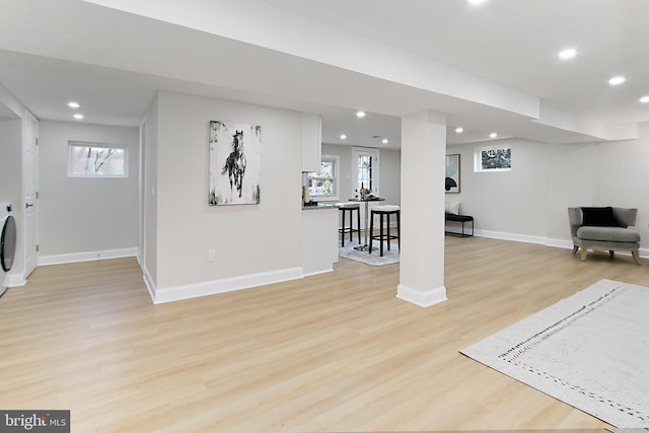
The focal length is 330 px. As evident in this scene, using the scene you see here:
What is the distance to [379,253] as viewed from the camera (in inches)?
230

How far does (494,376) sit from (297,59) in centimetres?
235

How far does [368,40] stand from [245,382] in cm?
242

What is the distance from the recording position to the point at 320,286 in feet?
13.0

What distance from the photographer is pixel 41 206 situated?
15.7 ft

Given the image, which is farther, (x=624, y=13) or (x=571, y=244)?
(x=571, y=244)

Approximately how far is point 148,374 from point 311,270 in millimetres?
2611

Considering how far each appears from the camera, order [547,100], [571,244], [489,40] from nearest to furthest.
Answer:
[489,40]
[547,100]
[571,244]

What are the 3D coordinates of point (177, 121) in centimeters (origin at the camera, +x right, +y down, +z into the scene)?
(-151, -98, 337)

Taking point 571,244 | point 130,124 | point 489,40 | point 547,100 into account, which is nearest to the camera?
point 489,40

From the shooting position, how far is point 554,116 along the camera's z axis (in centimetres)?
439

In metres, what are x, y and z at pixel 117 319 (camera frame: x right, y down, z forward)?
(-1.85, 0.92, 2.92)

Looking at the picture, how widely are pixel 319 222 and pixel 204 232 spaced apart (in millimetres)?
1606

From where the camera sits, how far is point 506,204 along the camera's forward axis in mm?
7375

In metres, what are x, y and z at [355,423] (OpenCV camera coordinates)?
(0.16, 1.05, 1.66)

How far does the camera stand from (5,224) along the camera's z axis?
11.4 feet

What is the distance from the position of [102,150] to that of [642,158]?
8.98 m

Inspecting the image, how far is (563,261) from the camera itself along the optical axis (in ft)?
17.5

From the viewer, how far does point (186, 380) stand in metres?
2.03

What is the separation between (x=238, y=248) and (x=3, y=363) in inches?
81.9

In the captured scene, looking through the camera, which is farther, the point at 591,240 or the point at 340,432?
the point at 591,240

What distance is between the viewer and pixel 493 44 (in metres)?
2.41
